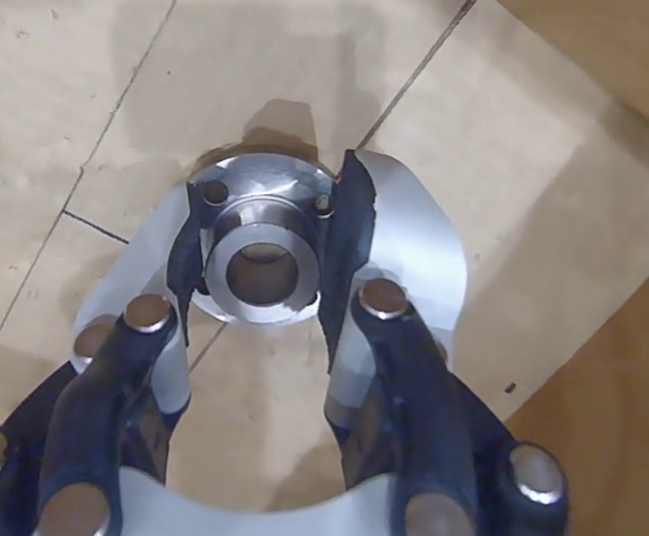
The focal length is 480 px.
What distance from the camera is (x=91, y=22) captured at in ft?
0.336

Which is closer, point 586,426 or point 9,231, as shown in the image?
point 9,231

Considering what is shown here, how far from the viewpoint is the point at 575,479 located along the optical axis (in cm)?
16.9

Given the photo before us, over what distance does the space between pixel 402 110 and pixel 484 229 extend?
0.049m

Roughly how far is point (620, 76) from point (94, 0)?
5.17 inches

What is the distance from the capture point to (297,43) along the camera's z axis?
0.381 ft

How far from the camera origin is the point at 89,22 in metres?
0.102

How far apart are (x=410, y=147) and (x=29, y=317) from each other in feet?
0.408

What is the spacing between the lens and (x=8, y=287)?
0.439 feet

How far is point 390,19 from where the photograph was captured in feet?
0.385

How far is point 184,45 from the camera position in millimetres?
110

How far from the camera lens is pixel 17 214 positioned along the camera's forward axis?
0.405 ft

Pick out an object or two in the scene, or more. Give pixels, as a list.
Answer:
- small round metal flange [259, 277]

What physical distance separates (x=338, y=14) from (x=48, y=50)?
0.238 feet

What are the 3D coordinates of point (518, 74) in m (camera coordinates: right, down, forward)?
(0.053, -0.053, 0.131)

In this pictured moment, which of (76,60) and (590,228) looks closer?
(76,60)

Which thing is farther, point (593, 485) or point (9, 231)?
point (593, 485)

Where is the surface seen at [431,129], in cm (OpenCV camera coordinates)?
(2.9, -3.9, 13.5)
